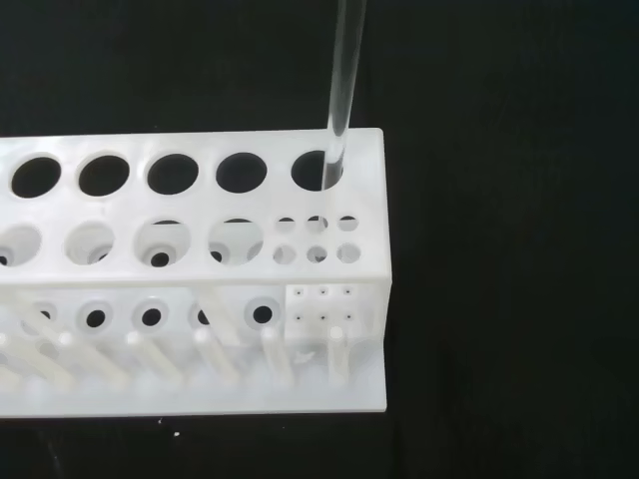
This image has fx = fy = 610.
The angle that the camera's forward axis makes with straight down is 28°.
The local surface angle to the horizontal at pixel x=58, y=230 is 1°.
